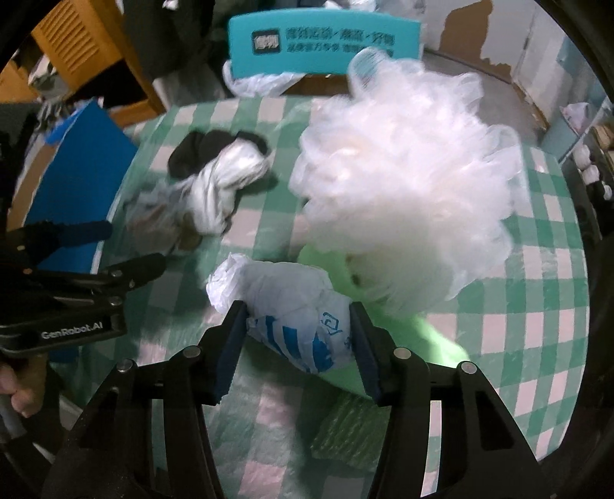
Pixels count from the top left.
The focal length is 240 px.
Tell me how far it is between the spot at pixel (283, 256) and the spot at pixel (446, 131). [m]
~0.149 metres
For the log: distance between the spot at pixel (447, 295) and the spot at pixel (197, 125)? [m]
~0.292 metres
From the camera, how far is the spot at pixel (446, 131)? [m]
~0.089 metres
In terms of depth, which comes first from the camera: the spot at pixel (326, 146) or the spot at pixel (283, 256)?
the spot at pixel (326, 146)
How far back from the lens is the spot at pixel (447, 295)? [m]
~0.101 metres
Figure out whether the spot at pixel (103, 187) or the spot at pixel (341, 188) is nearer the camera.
the spot at pixel (341, 188)
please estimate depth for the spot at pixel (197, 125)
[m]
~0.237 metres
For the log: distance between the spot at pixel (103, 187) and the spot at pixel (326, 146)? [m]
~0.274 metres
